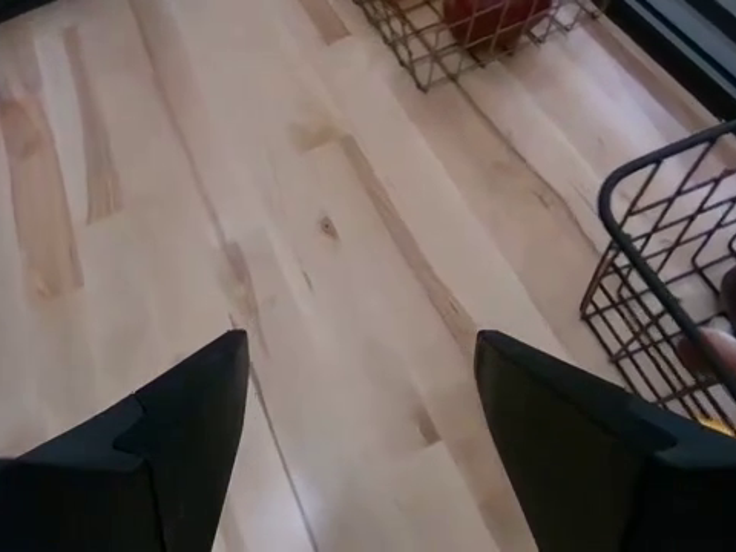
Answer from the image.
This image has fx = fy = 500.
farthest of the spot at pixel 65,413 and the spot at pixel 220,229 = spot at pixel 220,229
camera-nearest of the spot at pixel 146,419 and the spot at pixel 65,166 = spot at pixel 146,419
lens-to-spot at pixel 62,43 distance (centimetres) = 44.1
the spot at pixel 220,229 to the spot at pixel 65,166 dist (centimetres) = 15.1
the spot at pixel 419,414 distance to camera (centimetres) = 28.8
the spot at pixel 109,32 camera range (centimetres) = 44.2
